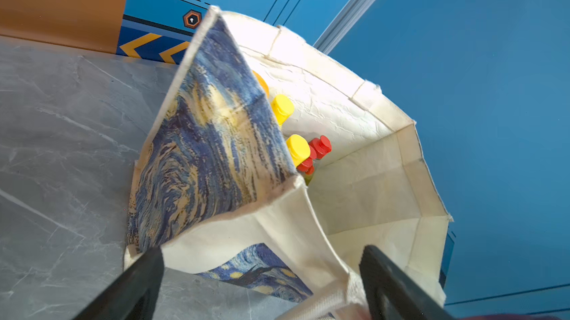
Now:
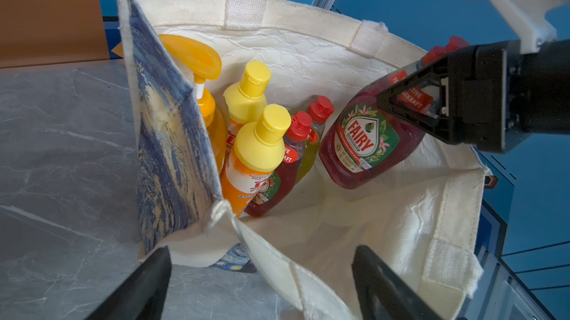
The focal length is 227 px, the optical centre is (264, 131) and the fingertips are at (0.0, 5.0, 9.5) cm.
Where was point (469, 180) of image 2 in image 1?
[438, 223]
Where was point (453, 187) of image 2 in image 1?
[425, 228]
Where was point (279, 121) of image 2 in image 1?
[301, 150]
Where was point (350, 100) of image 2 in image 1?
[343, 142]
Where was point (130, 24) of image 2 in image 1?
[206, 34]
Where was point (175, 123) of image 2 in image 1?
[237, 119]
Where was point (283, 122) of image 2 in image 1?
[304, 151]
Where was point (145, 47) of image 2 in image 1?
[216, 54]
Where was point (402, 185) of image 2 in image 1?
[379, 223]
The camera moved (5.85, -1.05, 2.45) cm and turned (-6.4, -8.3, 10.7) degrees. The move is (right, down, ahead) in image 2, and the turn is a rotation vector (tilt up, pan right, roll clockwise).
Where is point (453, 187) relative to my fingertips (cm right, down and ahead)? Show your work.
Match in image 1: (425, 228)
Lens distortion: small
Corrected for the turn = (425, 228) rotated by (6.4, 8.3, -10.7) degrees = (488, 173)
Disparity in x = 488 - 453 = 35 px
Pixels from centre = 488 - 264 = 224 px
Depth = (focal length * move right - pixels from centre * move ahead) / disparity = (227 * 5.85 - 224 * 2.45) / 35 = (1327.95 - 548.8) / 35 = 779.15 / 35 = 22.3 cm
Right of the camera ~ 18.7 cm
Down from the camera ~ 5.2 cm
Offset = (right, down, depth) - fingertips = (18.7, 5.2, 22.3) - (0.0, 5.0, 9.5) = (18.7, 0.2, 12.8) cm
Would the fingertips close on that exact spot? no
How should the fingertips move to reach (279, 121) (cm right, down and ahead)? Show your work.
Match in image 1: (301, 150)
Lens distortion: small
Corrected for the turn = (301, 150) rotated by (6.4, 8.3, -10.7) degrees = (336, 114)
Disparity in x = 336 - 279 = 57 px
Pixels from centre = 336 - 264 = 72 px
Depth = (focal length * move right - pixels from centre * move ahead) / disparity = (227 * 5.85 - 72 * 2.45) / 57 = (1327.95 - 176.4) / 57 = 1151.55 / 57 = 20.2 cm
Right of the camera = (x - centre x) * depth / focal length = (279 - 264) * 20.2 / 227 = 1.3 cm
Down from the camera = (y - centre y) * depth / focal length = (121 - 131) * 20.2 / 227 = -0.9 cm
Offset = (right, down, depth) - fingertips = (1.3, -0.9, 20.2) - (0.0, 5.0, 9.5) = (1.3, -5.9, 10.7) cm
Would the fingertips close on that exact spot? no
